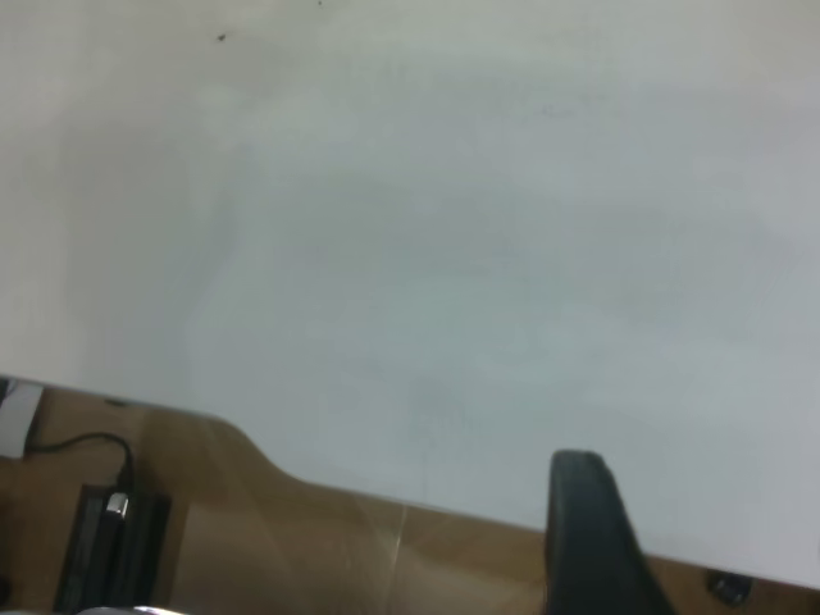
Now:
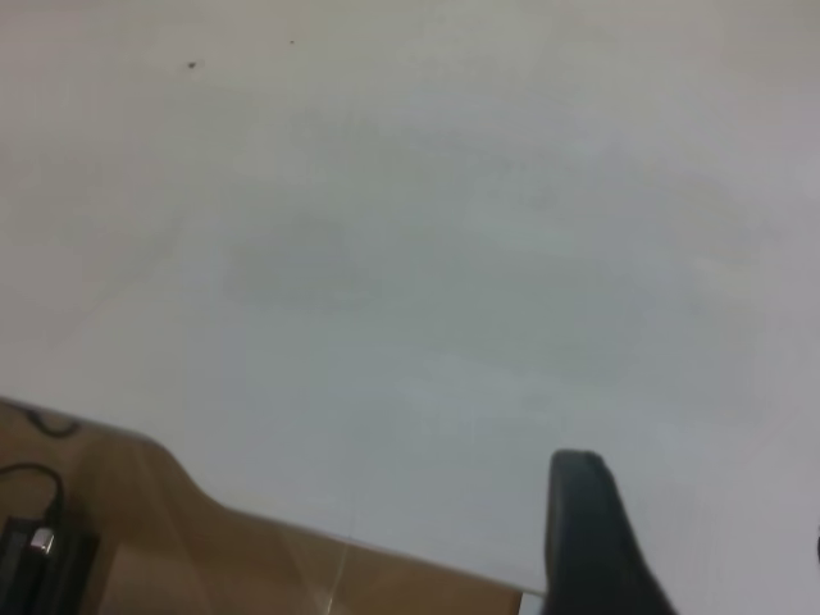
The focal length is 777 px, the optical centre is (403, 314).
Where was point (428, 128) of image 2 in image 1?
[468, 80]
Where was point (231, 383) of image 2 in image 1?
[294, 360]
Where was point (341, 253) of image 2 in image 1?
[390, 218]
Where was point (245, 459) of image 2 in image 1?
[316, 433]
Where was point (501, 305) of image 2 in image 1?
[558, 259]
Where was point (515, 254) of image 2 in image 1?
[569, 204]
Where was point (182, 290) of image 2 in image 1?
[237, 270]
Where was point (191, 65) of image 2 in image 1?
[221, 38]
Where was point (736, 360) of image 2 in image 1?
[806, 296]
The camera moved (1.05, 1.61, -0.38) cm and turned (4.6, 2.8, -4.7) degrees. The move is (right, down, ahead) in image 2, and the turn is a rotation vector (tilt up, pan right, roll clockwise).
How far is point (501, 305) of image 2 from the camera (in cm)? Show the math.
Same point in image 1: (558, 259)
Lens distortion: small
Without the rotation = (558, 259) rotated by (-4.6, -2.8, 4.7) degrees = (520, 333)
Parallax in y = 333 - 305 = 28 px
Pixels from centre = 333 - 314 = 19 px
Depth = (focal length * move down - pixels from centre * move ahead) / parallax = (777 * 1.61 - 19 * (-0.38)) / 28 = (1250.97 - (-7.22)) / 28 = 1258.19 / 28 = 44.9 cm
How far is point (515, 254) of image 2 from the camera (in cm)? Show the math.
Same point in image 1: (569, 204)
Lens distortion: small
Without the rotation = (569, 204) rotated by (-4.6, -2.8, 4.7) degrees = (534, 280)
Parallax in y = 280 - 254 = 26 px
Pixels from centre = 280 - 314 = -34 px
Depth = (focal length * move down - pixels from centre * move ahead) / parallax = (777 * 1.61 - (-34) * (-0.38)) / 26 = (1250.97 - 12.92) / 26 = 1238.05 / 26 = 47.6 cm
